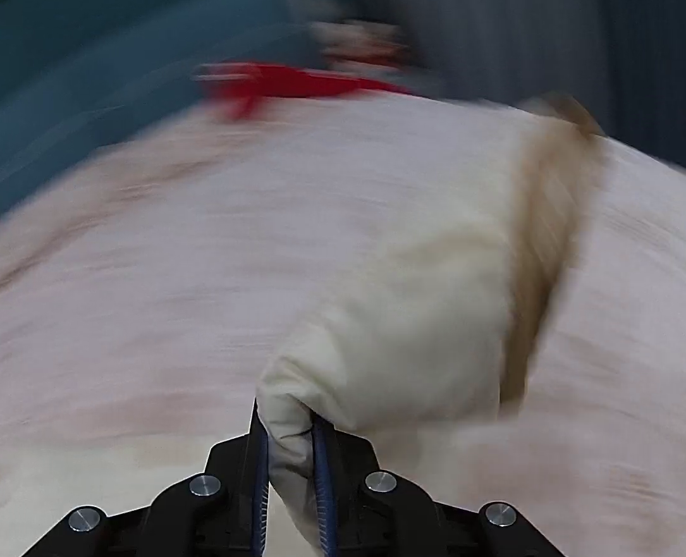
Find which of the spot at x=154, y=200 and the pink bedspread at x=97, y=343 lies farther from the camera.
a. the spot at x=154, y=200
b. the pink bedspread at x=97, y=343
a
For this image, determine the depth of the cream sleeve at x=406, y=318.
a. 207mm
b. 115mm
b
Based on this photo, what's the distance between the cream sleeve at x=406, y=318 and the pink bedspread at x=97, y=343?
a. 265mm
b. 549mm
b
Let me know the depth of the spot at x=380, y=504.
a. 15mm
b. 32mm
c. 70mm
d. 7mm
c
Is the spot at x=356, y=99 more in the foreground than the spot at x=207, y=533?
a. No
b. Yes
a
